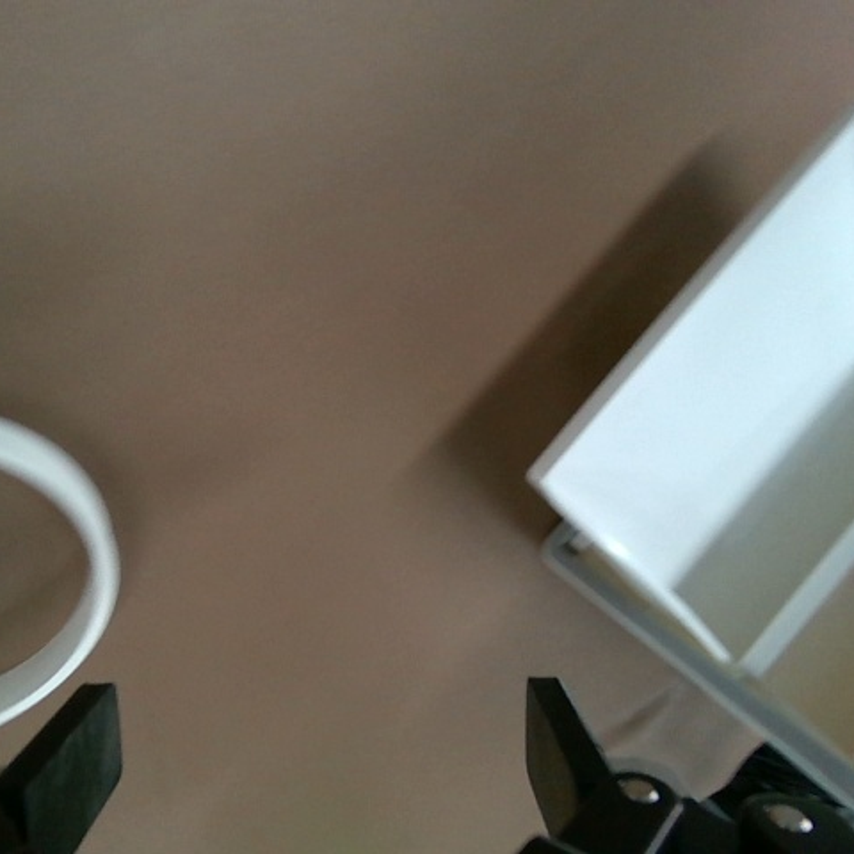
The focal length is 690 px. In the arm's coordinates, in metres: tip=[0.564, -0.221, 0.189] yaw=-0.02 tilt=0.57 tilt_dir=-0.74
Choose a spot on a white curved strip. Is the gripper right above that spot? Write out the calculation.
White curved strip: pixel (104, 566)
Where the gripper would land: (162, 403)
Offset right in the picture ≈ -0.042 m
Offset up in the picture ≈ -0.070 m
Picture right, in the arm's axes = (cos(yaw), sin(yaw)) = (cos(-0.02), sin(-0.02)) = (1.000, -0.020)
Picture up, in the arm's axes = (-sin(yaw), cos(yaw)) = (0.020, 1.000)
Move = offset right × picture right + offset up × picture up = -0.042 × (1.000, -0.020) + (-0.070) × (0.020, 1.000) = (-0.043, -0.069) m
Goal = tip + move = (0.564, -0.221) + (-0.043, -0.069) = (0.521, -0.290) m
Distance to move = √((-0.043)² + (-0.069)²) = 0.081 m
Lined up (within 0.02 m)? 0.081 ≥ 0.02, so no
